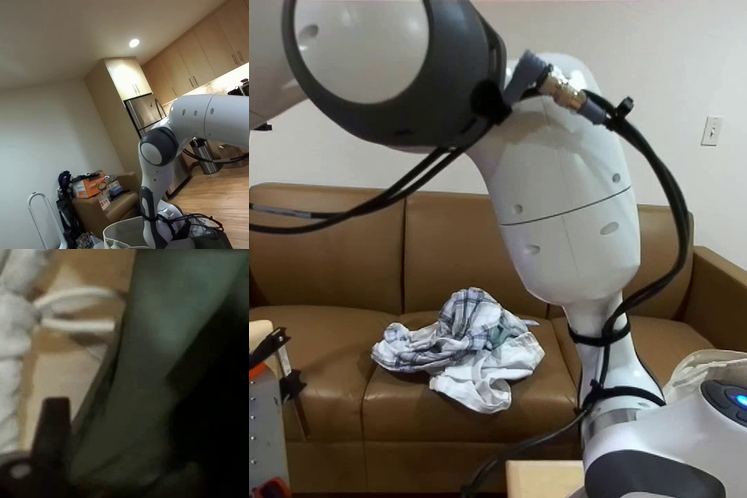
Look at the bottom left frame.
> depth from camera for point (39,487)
11.0 cm
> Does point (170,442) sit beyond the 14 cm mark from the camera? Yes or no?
yes
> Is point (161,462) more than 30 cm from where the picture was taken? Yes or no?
no
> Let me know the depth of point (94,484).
21.6 cm
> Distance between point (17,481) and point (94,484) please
10.7 cm
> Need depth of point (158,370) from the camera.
19.4 cm
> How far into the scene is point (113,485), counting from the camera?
22.6 cm
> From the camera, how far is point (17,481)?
11.1 cm
